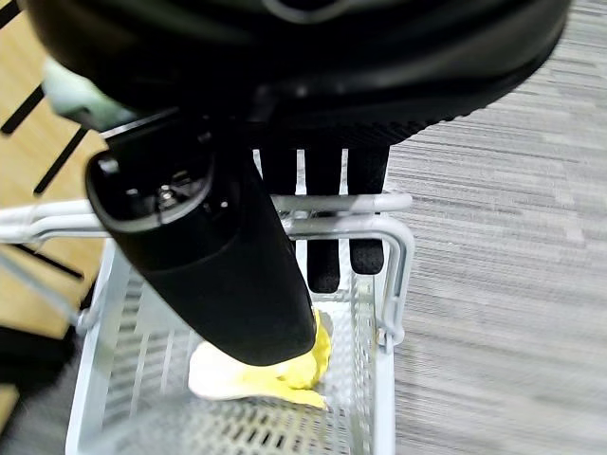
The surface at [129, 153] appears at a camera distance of 55 mm.
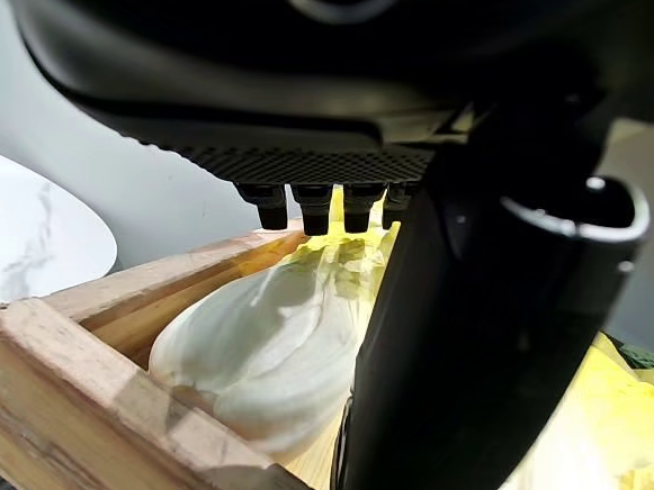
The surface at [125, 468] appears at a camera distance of 84 mm.
